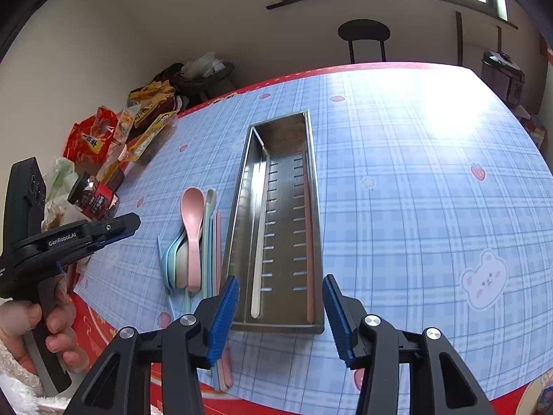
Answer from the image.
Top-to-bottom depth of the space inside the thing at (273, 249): 4.0 cm
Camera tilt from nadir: 40°
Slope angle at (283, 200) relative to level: 1°
